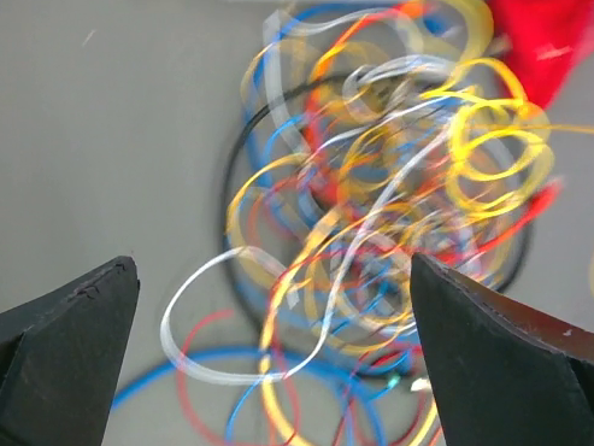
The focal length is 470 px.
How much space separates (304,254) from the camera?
37.4cm

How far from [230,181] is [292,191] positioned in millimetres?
51

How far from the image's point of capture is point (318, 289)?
384 mm

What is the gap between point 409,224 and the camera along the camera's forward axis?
1.329 ft

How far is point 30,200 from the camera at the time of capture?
1.055 feet

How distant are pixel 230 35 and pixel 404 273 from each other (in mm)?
244

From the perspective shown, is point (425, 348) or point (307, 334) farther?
point (307, 334)

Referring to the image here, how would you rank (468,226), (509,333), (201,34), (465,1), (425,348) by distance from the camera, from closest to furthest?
(509,333), (425,348), (201,34), (468,226), (465,1)

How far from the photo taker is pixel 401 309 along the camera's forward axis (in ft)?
1.31

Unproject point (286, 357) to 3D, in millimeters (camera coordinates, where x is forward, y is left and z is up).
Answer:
(369, 9, -104)

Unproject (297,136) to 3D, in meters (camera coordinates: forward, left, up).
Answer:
(0.392, 0.000, 0.072)

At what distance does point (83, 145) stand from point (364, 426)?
0.31 meters

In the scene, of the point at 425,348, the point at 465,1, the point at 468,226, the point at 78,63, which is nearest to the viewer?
the point at 425,348

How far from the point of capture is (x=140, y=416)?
1.092ft

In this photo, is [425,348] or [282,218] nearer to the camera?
[425,348]

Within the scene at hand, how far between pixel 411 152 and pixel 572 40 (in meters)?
0.22

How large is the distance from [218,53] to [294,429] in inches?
12.00

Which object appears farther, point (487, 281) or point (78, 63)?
point (487, 281)

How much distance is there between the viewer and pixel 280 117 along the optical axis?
15.33 inches

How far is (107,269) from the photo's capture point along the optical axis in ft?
0.42

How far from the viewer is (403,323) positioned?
0.40 metres

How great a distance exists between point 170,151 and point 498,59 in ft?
1.07

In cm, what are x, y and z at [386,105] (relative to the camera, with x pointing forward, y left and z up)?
(42.3, -7.9, 10.5)
